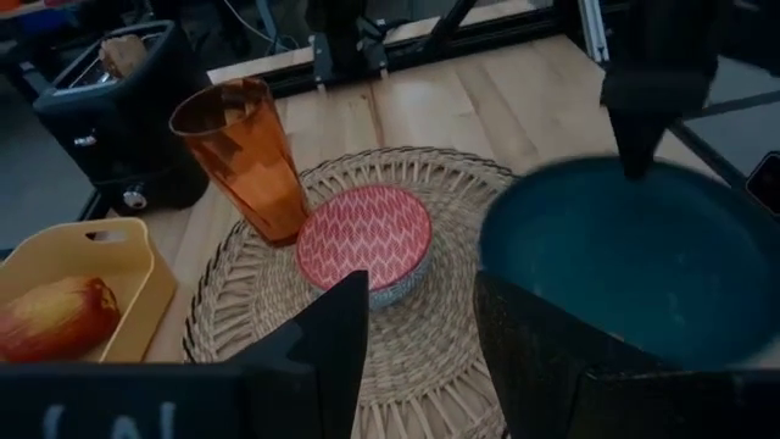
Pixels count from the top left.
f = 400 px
Please identify whether the bowl at (x=367, y=232) or the fruit at (x=61, y=318) is farther from the gripper's fingertips.

the fruit

Is it true that advancing the gripper 25 centimeters would make its fingertips undershoot the placemat at (x=427, y=388)?

no

Which way, left or right, should the placemat at (x=427, y=388) be dragged across the image to reach the fruit at (x=61, y=318)?

left

Which direction on screen, down or up, brings the placemat at (x=427, y=388) to the fruit at (x=61, y=318)?

up

